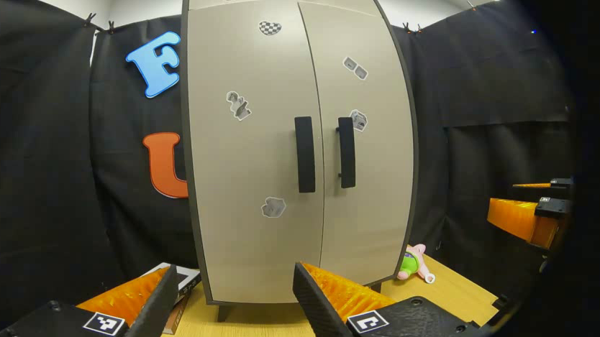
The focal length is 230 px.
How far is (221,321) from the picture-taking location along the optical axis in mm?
505

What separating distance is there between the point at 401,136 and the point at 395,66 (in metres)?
0.18

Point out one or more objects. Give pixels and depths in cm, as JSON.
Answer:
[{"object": "pink-green plush toy", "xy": [413, 264], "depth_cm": 66.9}, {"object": "tall beige two-door shoe cabinet", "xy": [296, 144], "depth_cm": 41.6}]

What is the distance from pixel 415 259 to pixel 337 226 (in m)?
0.46

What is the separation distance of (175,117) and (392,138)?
776 millimetres

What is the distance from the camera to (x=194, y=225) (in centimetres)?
41.7

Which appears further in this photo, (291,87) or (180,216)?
(180,216)

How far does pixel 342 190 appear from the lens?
1.494 feet

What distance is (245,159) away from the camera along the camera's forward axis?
406 mm

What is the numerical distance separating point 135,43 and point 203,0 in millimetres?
612

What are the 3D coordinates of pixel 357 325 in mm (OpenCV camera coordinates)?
(29, 71, 72)

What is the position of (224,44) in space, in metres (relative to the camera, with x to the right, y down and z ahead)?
(-0.128, -0.273, 0.366)

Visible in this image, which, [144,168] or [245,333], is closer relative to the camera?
[245,333]

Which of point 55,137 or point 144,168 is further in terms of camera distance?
point 144,168

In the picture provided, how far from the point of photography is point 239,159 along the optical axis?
0.40 metres

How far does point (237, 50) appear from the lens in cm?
37.2

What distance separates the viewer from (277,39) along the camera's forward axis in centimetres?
38.2

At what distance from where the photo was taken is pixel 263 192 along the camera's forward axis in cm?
42.3
